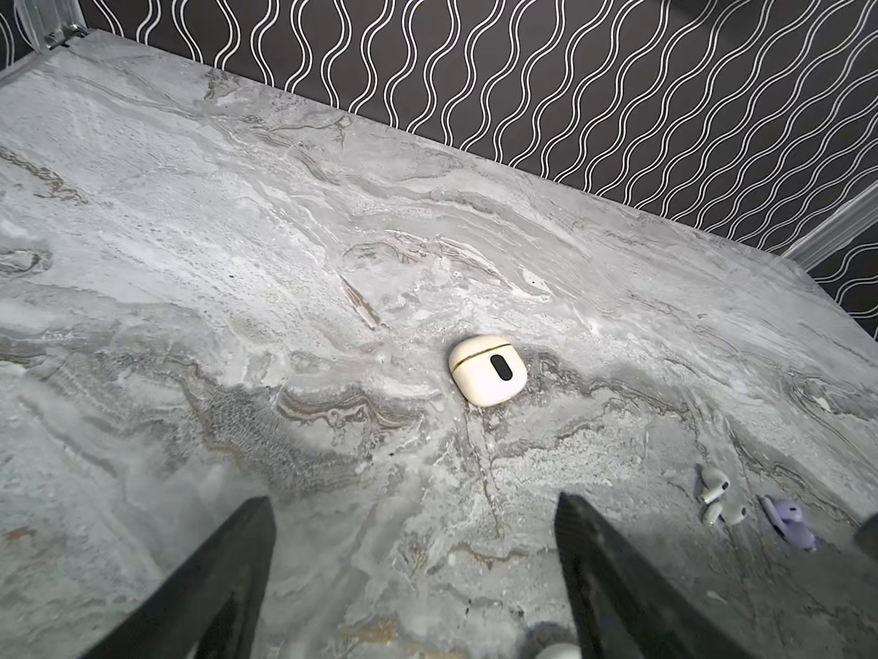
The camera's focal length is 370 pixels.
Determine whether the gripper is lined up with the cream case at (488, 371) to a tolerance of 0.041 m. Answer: nope
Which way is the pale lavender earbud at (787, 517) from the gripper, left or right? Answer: right
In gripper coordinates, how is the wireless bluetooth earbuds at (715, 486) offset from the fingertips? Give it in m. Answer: 0.218 m to the right, then 0.140 m down, then 0.120 m forward
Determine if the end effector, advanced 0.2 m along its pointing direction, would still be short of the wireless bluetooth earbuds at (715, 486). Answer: nope
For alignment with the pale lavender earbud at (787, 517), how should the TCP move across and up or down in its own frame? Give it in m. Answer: 0.278 m to the right, then 0.166 m down
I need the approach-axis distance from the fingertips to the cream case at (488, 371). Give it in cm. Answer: 13.9 cm
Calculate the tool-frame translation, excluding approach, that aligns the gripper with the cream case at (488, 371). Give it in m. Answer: 0.049 m to the right, then 0.056 m down
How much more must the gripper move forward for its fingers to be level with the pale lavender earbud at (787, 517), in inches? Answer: 4.6 in
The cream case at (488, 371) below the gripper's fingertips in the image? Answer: nope
